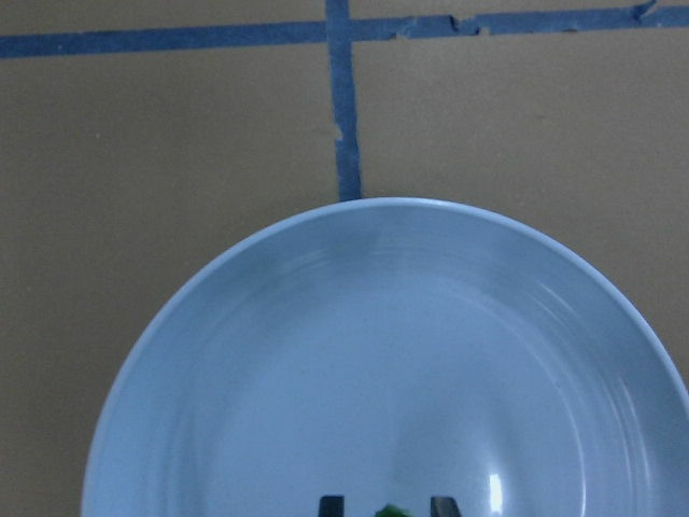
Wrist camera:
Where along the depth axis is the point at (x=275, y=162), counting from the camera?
approximately 19.7 centimetres
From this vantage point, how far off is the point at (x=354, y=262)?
approximately 18.5 centimetres
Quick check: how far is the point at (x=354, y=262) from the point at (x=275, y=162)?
approximately 5.2 centimetres
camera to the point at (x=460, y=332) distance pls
approximately 18.8 centimetres
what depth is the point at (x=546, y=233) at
approximately 19.7 centimetres
